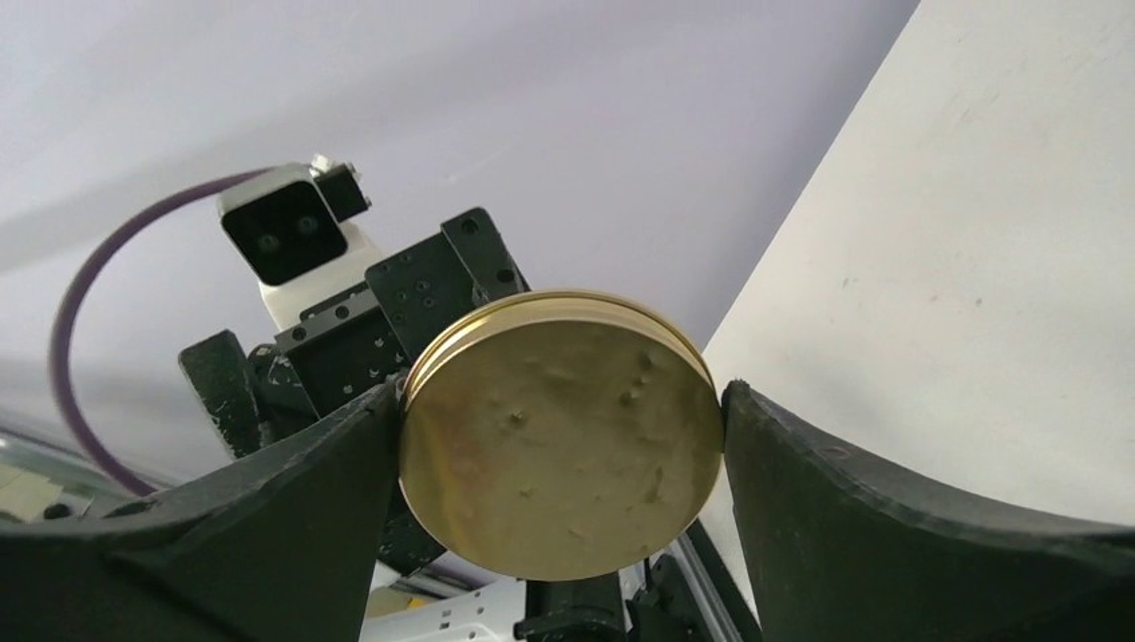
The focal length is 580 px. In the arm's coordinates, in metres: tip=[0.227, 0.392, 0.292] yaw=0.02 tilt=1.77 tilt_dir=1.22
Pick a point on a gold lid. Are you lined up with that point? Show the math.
Gold lid: at (556, 448)
Where the gripper would land if it went straight down: below the image
Offset right in the image ≈ -0.003 m
Offset up in the image ≈ -0.018 m (measured parallel to the ground, though from here the point appears above the landing spot)
Image right, in the arm's axes = (cos(yaw), sin(yaw)) = (cos(0.02), sin(0.02)) = (1.000, 0.020)
Image up, in the arm's axes = (-sin(yaw), cos(yaw)) = (-0.020, 1.000)
Move = offset right × image right + offset up × image up = -0.003 × (1.000, 0.020) + (-0.018) × (-0.020, 1.000) = (-0.003, -0.018) m
Goal = tip + move = (0.227, 0.392) + (-0.003, -0.018) = (0.224, 0.374) m
Length of the move = √((-0.003)² + (-0.018)²) = 0.018 m
Lined up (within 0.02 m)? 0.018 < 0.02, so yes
